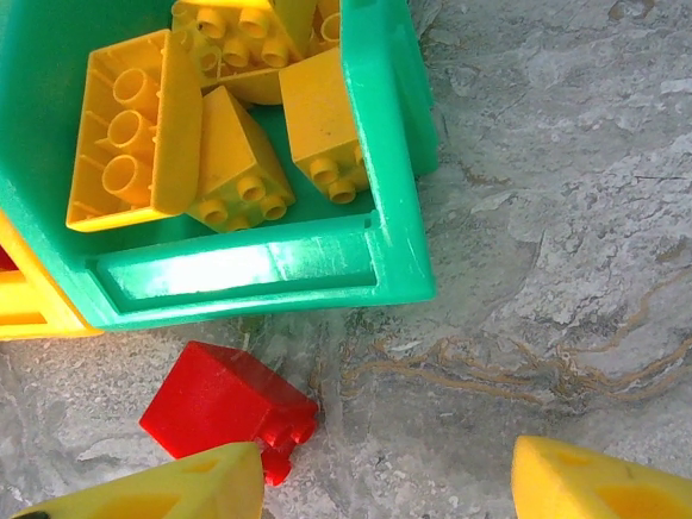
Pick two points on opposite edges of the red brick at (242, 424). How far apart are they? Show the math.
True size: about 4.8 cm
Endpoints: (165, 377), (290, 454)
Size in the image = sqrt((290 - 165)^2 + (454 - 377)^2) = 147 px
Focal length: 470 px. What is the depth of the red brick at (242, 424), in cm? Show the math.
Depth = focal length * true size / size in the image = 470 * 4.8 / 147 = 15.3 cm
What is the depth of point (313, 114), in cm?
15.2
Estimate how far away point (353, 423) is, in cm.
15.9
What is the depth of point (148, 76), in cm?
14.6
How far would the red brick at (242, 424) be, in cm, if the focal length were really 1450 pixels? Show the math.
Depth = focal length * true size / size in the image = 1450 * 4.8 / 147 = 47.3 cm
